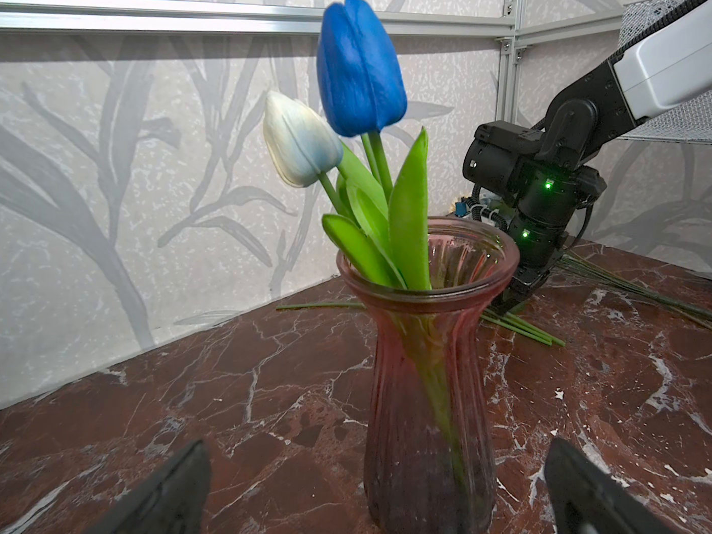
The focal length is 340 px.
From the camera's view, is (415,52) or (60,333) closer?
(60,333)

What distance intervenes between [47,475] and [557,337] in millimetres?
582

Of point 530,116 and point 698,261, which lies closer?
point 698,261

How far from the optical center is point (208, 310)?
22.83 inches

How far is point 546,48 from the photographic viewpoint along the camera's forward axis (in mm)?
688

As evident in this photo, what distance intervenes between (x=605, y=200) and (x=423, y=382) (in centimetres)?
70.6

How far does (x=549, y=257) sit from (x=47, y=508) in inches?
21.61

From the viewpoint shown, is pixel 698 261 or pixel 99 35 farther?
pixel 698 261

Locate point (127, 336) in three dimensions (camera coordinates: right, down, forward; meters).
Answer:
(-0.338, 0.097, 0.529)

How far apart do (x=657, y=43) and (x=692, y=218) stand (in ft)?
1.618

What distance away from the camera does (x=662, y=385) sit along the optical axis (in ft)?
1.149

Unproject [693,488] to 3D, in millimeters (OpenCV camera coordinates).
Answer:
(278, 171, 263)

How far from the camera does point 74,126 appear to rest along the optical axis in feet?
1.406

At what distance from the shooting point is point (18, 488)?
34.3 cm

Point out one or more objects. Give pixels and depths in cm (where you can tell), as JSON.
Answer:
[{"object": "ribbed pink glass vase", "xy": [429, 382]}, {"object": "white tulip", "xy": [299, 142], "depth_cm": 16.5}, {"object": "upright blue tulip", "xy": [360, 68], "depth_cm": 10.7}]

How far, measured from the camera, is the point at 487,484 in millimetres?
234

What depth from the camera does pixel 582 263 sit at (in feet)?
1.910

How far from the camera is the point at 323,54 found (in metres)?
0.109
